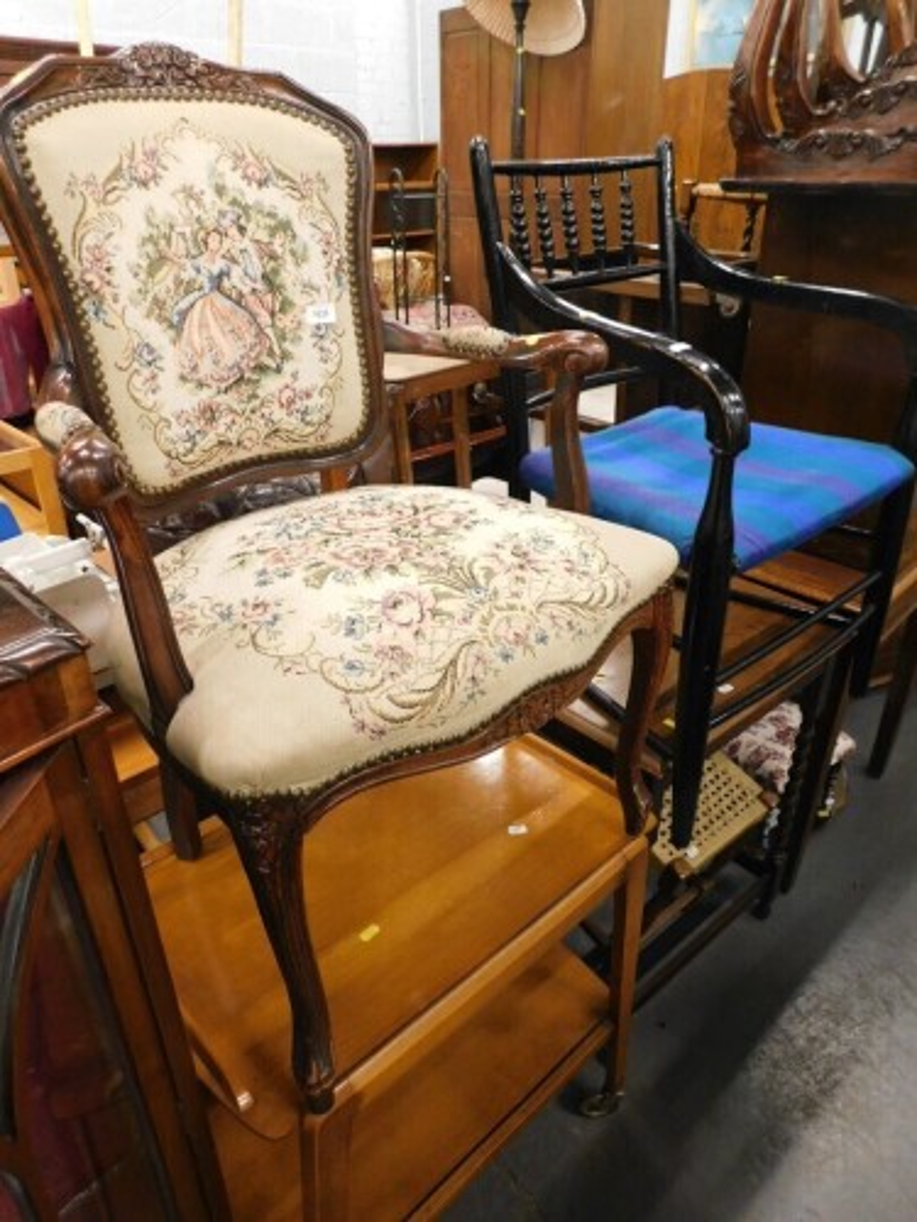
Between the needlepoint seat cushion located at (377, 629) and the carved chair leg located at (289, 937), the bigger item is the needlepoint seat cushion.
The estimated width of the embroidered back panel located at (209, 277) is 0.35 m.
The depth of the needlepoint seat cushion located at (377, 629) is 0.95 m.
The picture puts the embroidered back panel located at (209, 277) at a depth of 1.18 m.
